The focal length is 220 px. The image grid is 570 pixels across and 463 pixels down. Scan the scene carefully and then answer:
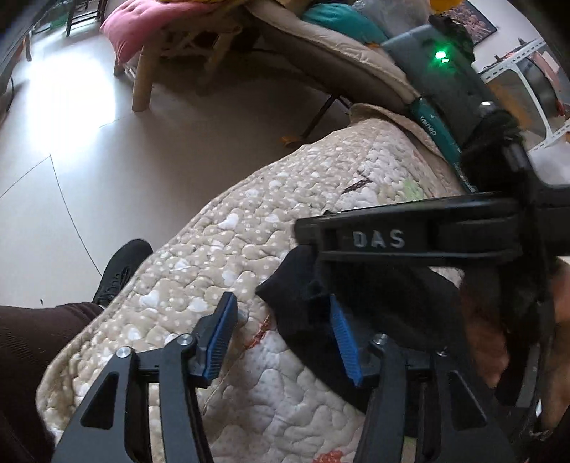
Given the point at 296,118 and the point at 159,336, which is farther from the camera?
the point at 296,118

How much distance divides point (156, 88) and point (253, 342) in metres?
0.84

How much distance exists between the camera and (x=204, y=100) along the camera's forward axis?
2.045 feet

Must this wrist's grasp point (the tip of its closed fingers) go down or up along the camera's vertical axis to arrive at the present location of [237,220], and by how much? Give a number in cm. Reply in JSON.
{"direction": "up", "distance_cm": 5.0}

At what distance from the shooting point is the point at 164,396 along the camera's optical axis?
1.69 inches

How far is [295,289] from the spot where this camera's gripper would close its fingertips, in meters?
0.009

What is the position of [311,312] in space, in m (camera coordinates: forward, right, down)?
(0.128, 0.017, 0.044)

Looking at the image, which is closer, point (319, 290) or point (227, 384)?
point (227, 384)

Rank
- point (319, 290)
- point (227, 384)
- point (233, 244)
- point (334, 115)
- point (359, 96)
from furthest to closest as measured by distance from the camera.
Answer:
point (334, 115)
point (359, 96)
point (233, 244)
point (319, 290)
point (227, 384)

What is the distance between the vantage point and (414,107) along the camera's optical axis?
0.43m

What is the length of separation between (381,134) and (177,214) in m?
0.47

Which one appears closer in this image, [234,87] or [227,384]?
[227,384]

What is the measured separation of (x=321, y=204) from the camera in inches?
7.88

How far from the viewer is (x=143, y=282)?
133mm

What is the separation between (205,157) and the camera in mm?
550

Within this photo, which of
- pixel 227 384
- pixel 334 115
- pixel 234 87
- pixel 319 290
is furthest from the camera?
pixel 334 115

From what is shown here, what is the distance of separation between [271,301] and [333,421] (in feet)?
0.33

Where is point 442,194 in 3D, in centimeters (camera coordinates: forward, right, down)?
(40.6, 36.9, -10.4)

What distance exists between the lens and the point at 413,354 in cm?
6.6

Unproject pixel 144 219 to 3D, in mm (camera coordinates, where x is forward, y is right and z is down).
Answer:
(414, -306, -45)

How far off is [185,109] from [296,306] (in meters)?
0.72

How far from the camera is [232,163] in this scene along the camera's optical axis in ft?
1.94

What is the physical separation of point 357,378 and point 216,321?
2.40 inches

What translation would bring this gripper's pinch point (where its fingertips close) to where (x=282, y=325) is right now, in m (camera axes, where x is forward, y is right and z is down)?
(-0.003, -0.001, 0.018)

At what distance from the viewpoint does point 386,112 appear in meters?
0.42

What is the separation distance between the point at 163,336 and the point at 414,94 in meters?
0.67

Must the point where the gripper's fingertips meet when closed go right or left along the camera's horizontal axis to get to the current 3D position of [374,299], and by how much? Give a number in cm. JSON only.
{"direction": "right", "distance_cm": 7.0}
